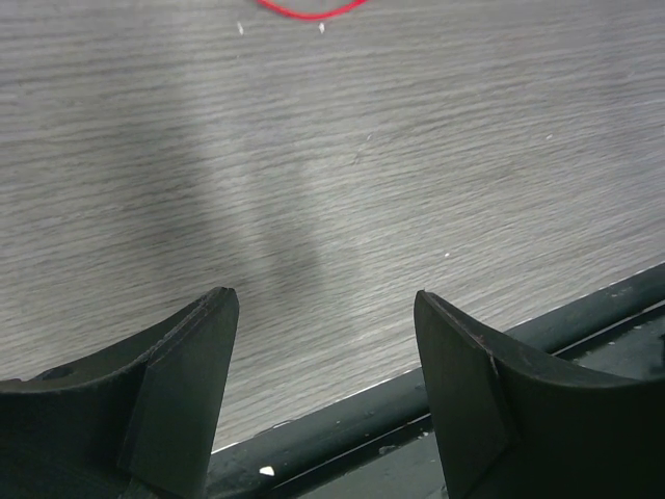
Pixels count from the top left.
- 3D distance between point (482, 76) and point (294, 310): 15 centimeters
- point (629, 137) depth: 26 centimeters
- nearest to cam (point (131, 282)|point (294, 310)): point (131, 282)
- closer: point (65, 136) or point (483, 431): point (483, 431)
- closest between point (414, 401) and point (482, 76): point (482, 76)
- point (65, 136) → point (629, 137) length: 31 centimeters
